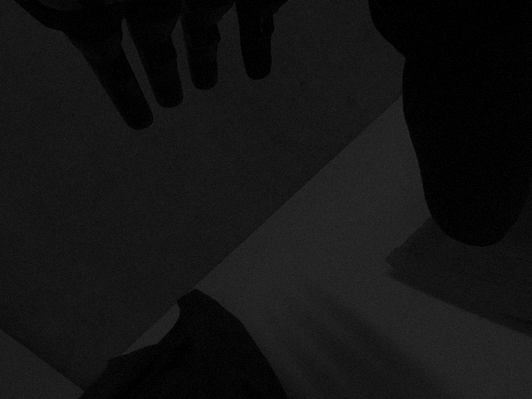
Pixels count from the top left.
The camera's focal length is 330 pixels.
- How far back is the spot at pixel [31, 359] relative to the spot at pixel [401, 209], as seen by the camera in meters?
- Just about 0.156 meters.
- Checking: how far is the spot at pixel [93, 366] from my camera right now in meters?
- Approximately 0.601 meters.
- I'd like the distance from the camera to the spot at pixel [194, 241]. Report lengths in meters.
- 0.639 meters from the camera.
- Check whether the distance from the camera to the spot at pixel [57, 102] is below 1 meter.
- Yep.
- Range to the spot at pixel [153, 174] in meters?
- 0.602 meters, roughly.
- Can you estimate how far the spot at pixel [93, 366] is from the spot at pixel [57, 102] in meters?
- Close to 0.479 meters.
